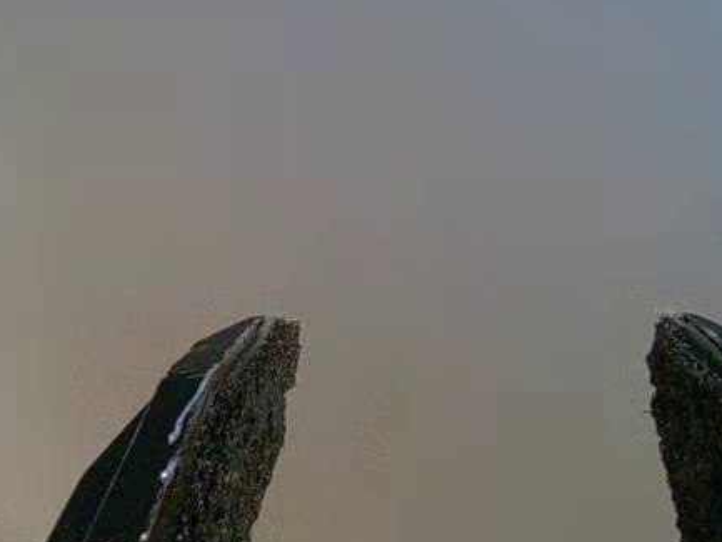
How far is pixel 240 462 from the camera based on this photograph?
9.4cm

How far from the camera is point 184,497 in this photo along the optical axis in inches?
2.93

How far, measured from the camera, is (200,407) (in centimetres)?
8.1

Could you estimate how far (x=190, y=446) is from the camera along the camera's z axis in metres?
0.08

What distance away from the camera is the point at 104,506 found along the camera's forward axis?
71 millimetres

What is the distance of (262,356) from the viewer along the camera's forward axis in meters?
0.10

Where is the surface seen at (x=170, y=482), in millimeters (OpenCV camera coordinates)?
(-20, 22, 73)

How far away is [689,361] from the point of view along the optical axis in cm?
9.3

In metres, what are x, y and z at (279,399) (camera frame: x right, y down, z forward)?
(-0.013, 0.021, 0.110)

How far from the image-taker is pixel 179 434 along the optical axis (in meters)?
0.08

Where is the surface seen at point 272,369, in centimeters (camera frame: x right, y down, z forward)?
(-1.3, 1.5, 10.5)

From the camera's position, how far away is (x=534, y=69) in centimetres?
22.0
